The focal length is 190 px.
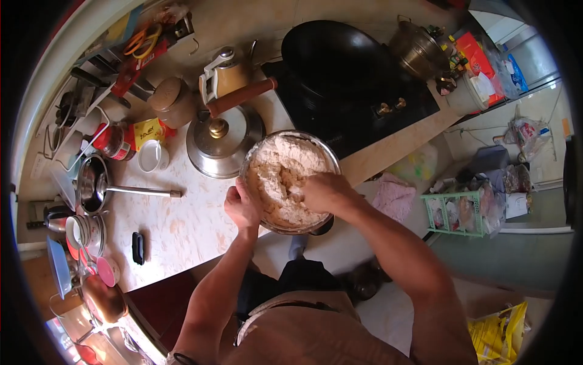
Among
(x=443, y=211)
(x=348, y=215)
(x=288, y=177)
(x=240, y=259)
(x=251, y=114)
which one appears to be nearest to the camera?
(x=348, y=215)

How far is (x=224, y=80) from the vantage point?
446mm

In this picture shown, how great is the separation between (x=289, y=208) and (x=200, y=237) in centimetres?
28.1

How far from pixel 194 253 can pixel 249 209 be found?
10.78 inches

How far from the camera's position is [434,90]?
55.6cm

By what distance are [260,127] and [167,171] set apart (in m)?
0.33

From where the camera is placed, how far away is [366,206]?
0.895 feet

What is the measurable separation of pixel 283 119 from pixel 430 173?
3.160 feet

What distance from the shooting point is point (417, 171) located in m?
0.96

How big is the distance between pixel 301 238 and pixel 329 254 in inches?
8.67

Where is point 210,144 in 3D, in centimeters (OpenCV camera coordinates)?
(-26.3, -11.6, 52.7)

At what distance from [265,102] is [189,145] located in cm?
26.2

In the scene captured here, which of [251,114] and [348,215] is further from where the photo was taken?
[251,114]

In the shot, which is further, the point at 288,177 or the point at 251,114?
the point at 251,114

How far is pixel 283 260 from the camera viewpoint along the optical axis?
1185 millimetres

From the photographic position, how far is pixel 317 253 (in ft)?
3.89

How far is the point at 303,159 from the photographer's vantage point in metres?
0.44

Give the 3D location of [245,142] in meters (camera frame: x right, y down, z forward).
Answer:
(-0.125, -0.100, 0.454)

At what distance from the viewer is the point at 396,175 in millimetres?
1239

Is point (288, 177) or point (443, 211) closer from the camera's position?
point (288, 177)

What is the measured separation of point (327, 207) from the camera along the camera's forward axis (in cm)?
30.9

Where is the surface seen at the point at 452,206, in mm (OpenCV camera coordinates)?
(966, 149, 838)

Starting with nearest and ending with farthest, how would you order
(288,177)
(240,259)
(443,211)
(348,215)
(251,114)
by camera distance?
1. (348,215)
2. (240,259)
3. (288,177)
4. (251,114)
5. (443,211)
